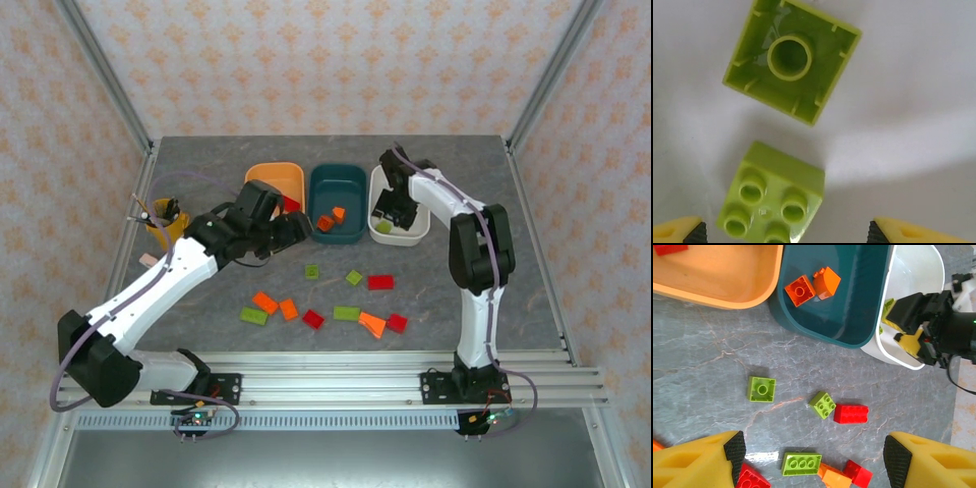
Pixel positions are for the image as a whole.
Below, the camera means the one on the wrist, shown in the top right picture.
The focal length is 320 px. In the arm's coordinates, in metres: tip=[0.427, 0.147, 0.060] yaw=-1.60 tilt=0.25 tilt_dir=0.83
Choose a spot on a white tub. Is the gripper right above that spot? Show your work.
White tub: pixel (945, 16)
Where the gripper would land: (796, 198)
Gap right in the image ≈ 0.045 m
Gap up in the image ≈ 0.060 m
Image right, in the arm's axes = (cos(yaw), sin(yaw)) = (cos(-1.60), sin(-1.60)) = (-0.029, -1.000)
Image up, in the arm's axes = (-sin(yaw), cos(yaw)) = (1.000, -0.029)
Move = gap right × image right + gap up × image up = 0.045 × (-0.029, -1.000) + 0.060 × (1.000, -0.029) = (0.059, -0.047) m
Goal = tip + move = (0.427, 0.147) + (0.059, -0.047) = (0.486, 0.100) m
Distance to move = √(0.059² + (-0.047)²) = 0.075 m
Lined up (within 0.02 m)? 0.075 ≥ 0.02, so no
